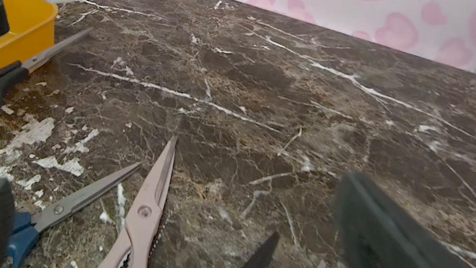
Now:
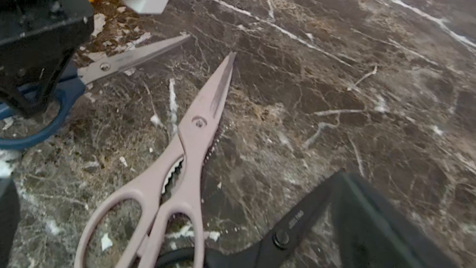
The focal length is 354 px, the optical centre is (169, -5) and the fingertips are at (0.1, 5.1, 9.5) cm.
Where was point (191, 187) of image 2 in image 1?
out of view
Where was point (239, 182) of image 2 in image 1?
[184, 265]
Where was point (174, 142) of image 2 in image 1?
[122, 236]
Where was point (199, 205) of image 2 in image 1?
out of view
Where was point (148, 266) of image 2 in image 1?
out of view
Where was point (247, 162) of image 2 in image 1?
[192, 243]
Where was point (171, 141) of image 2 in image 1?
[119, 235]
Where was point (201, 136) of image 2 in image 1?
[147, 225]
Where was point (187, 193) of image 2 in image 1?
out of view
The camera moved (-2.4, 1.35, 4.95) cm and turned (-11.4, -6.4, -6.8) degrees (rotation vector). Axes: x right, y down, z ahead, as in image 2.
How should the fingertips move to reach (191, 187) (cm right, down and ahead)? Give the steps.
In image 1: out of view, so can't triangulate
Depth ~ 22.1 cm
Right of the camera ~ 1.3 cm
Down from the camera ~ 11.2 cm
Offset = (right, down, depth) - fingertips = (1.3, 11.2, 22.1) - (0.1, 5.1, 9.5) = (1.2, 6.1, 12.6) cm
If I closed now, would that point be between the fingertips? no
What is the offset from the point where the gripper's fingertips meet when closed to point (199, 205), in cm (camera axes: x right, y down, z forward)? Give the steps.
In image 1: out of view, so can't triangulate
Depth ~ 21.2 cm
Right of the camera ~ 1.8 cm
Down from the camera ~ 11.7 cm
Offset = (right, down, depth) - fingertips = (1.8, 11.7, 21.2) - (0.1, 5.1, 9.5) = (1.7, 6.6, 11.7) cm
If I closed now, would that point be between the fingertips? no
